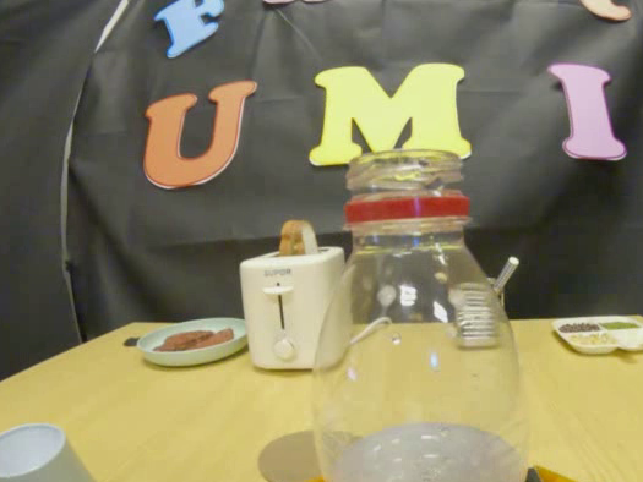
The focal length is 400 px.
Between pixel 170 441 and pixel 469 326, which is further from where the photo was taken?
pixel 170 441

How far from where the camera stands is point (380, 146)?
84.0 centimetres

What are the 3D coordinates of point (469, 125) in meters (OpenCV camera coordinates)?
(0.298, -0.301, 0.802)

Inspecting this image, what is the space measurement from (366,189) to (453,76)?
0.884 m

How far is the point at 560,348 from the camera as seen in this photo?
454 mm

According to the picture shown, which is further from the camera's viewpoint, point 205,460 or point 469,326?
point 205,460

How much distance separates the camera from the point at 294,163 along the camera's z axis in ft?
2.893

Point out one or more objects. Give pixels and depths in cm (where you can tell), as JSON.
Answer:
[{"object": "white toaster", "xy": [285, 310], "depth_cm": 49.7}, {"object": "round brown coaster", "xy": [285, 458], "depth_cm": 28.1}, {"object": "clear plastic bottle", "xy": [421, 377]}, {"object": "metal utensil", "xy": [507, 272], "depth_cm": 48.6}, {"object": "small white dish", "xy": [605, 334], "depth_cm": 45.7}]

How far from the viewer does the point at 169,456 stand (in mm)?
305

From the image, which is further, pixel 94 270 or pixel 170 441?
pixel 94 270

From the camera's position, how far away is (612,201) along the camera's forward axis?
70.6 cm

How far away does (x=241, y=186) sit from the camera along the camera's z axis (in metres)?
0.907

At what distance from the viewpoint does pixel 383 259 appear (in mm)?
102

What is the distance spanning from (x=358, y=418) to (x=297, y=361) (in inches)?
16.47

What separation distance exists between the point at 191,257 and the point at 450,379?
2.957 feet

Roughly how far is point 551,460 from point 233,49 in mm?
1215

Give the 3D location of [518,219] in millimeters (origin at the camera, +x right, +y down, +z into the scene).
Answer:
(394, -63, 750)

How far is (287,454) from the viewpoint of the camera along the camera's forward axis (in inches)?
11.30
